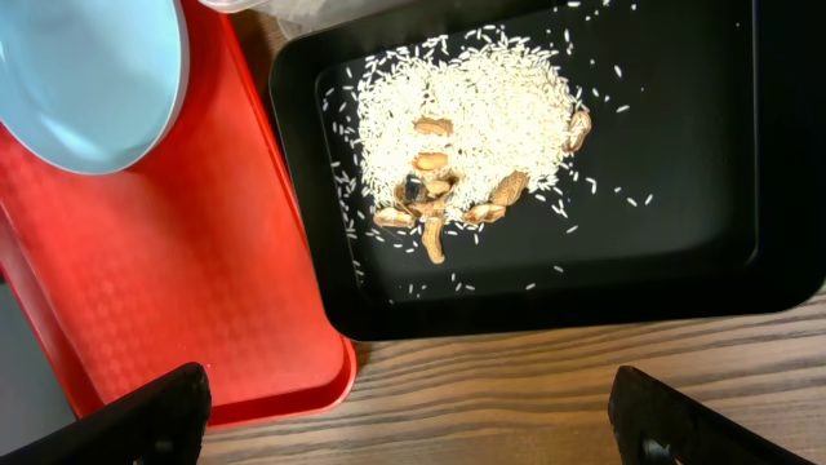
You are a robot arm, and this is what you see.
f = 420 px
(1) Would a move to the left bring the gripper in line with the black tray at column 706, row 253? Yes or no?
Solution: No
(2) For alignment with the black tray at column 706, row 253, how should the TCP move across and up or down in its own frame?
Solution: 17.4 cm right / 4.2 cm down
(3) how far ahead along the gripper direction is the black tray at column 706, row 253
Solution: 14.7 cm
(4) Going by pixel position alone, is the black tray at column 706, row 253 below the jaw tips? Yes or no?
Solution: No
